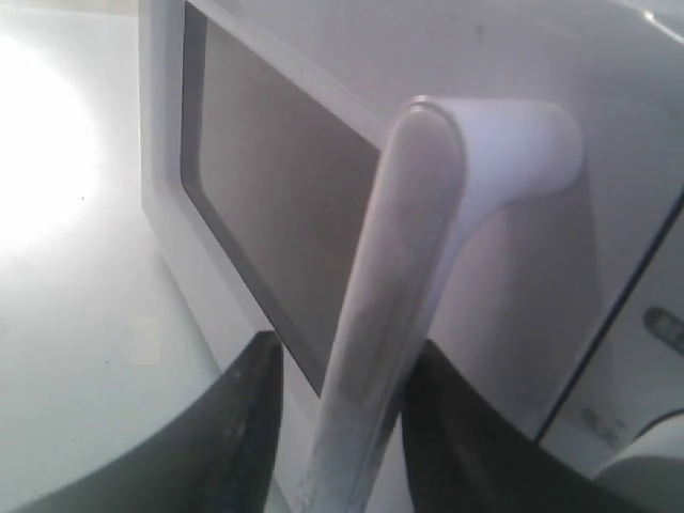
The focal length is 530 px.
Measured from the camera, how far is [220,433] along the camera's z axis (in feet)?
0.247

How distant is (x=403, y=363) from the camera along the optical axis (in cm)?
9.3

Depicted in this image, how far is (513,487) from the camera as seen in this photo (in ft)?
0.207

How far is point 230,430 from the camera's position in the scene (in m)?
0.077

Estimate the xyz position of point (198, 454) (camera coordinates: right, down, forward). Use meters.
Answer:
(-0.019, 0.029, 0.069)

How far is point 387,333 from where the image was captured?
91mm

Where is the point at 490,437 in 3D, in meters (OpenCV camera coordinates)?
(0.021, 0.029, 0.076)

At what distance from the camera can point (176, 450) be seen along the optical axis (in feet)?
0.232

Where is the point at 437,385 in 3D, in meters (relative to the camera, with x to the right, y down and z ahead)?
(0.016, 0.025, 0.090)

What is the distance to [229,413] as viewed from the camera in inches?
3.18

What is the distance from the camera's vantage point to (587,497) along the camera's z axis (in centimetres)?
6.1

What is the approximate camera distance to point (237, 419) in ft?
0.263
